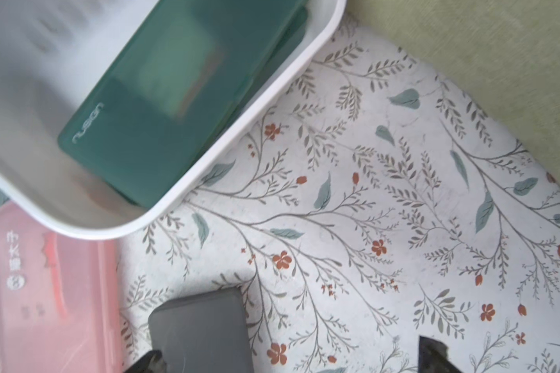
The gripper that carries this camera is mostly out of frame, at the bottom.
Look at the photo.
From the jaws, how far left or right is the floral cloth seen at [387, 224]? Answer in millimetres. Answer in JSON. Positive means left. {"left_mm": -88}
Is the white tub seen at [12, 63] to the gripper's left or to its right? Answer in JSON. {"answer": "left"}
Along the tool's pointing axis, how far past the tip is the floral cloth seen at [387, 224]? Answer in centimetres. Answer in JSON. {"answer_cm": 15.6}
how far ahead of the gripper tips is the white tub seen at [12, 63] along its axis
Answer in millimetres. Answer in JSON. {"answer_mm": 125}
